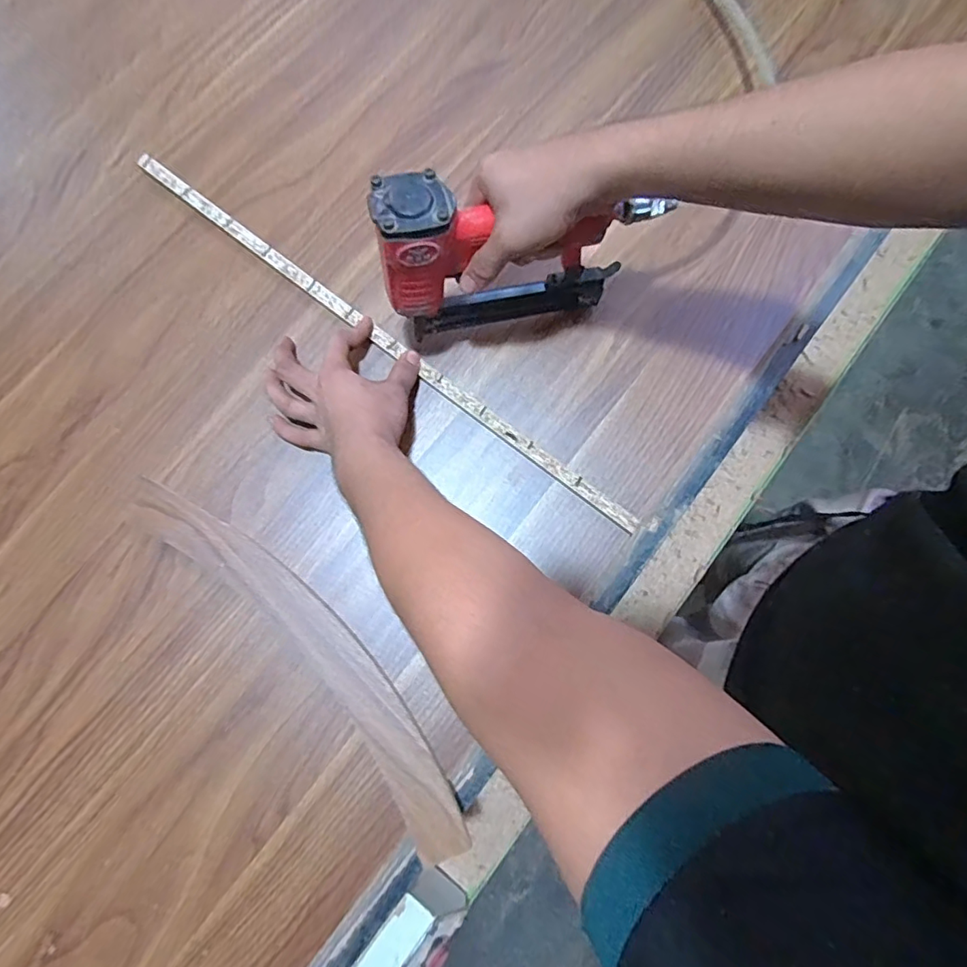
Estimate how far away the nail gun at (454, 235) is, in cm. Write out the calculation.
Endpoints: (381, 255), (679, 201)
Physical span ≈ 26.8 cm
Span in the image = √((679 − 381)² + (255 − 201)²) = 303 px
Focal length ≈ 540 px
Distance = focal length × physical span ÷ span in the image = 540 × 26.8 ÷ 303 = 47.8 cm
